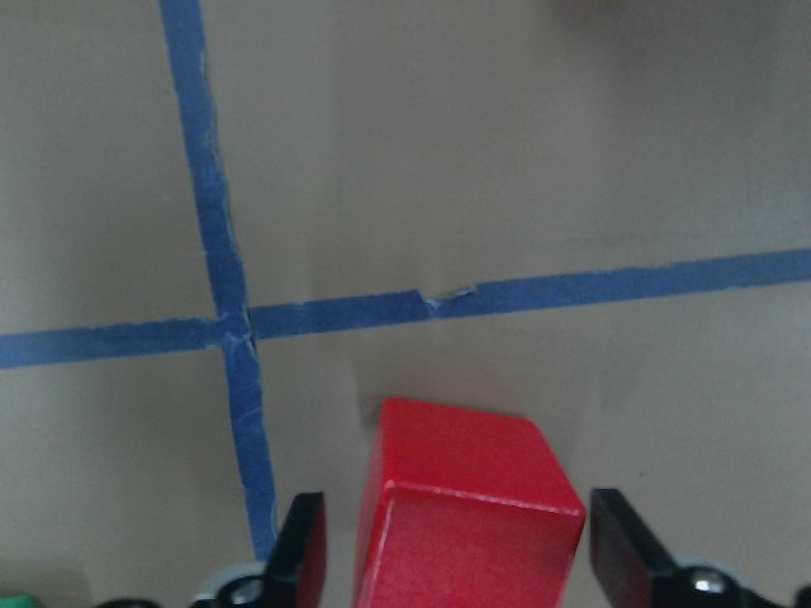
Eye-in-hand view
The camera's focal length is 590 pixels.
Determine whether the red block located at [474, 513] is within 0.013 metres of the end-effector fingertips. no
